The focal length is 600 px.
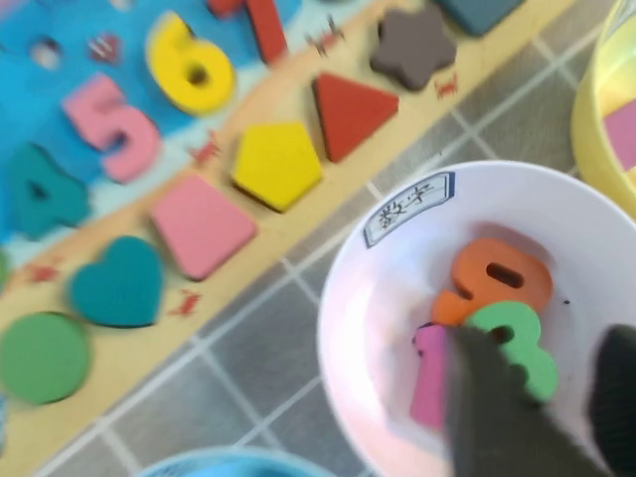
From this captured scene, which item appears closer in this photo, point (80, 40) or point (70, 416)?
point (70, 416)

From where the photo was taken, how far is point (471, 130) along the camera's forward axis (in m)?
0.253

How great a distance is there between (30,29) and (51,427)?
16.4 centimetres

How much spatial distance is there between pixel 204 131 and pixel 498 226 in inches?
4.89

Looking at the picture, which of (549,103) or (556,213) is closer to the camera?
(556,213)

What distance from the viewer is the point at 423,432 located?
23.2 cm

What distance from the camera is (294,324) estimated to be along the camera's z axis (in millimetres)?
242

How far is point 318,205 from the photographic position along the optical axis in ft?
0.812

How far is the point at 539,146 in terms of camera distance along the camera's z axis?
0.252 metres

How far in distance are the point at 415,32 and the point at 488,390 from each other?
0.200 m

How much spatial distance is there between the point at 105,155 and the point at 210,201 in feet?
0.158

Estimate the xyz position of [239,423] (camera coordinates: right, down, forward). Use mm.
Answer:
(-31, 69, 235)

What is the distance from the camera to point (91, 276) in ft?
0.767

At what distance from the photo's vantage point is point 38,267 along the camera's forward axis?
240 mm

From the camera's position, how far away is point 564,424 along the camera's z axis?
22.8 centimetres

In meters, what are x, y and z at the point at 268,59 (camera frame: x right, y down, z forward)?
(-0.021, -0.078, 0.254)

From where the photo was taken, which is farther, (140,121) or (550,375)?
(140,121)

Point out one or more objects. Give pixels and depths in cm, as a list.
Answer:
- pink bowl (397, 288): 24.3 cm
